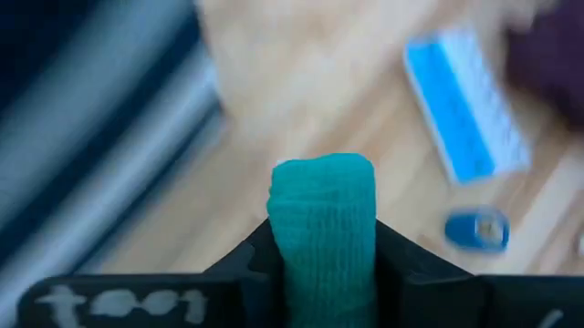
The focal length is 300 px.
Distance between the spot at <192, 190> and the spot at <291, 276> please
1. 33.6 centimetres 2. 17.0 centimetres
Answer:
1
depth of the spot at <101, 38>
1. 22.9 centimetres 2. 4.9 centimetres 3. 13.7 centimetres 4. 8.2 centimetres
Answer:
3
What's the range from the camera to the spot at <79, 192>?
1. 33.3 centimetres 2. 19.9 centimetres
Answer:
2
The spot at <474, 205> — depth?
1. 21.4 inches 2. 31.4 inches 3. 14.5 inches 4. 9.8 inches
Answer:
3
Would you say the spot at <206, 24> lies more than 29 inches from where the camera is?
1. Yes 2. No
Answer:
2
